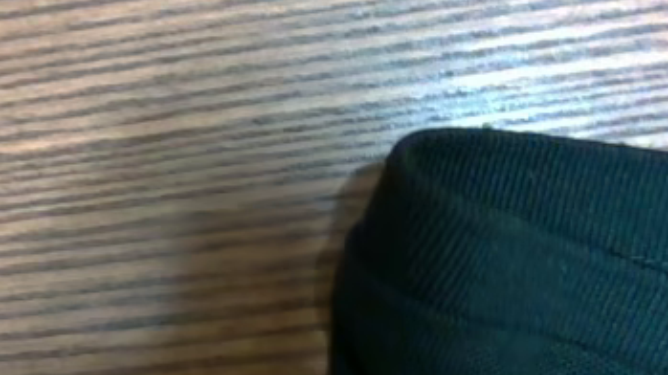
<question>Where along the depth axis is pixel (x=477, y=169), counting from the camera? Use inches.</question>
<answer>3.6 in.</answer>
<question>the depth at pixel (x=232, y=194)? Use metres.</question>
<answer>0.103 m.</answer>
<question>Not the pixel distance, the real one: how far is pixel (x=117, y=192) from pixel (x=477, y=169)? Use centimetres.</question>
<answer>5.8 cm.</answer>
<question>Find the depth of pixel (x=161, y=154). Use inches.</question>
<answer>4.1 in.</answer>
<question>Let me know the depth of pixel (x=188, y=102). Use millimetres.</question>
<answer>105 mm.</answer>
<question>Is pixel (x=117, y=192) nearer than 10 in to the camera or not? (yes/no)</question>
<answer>Yes.</answer>
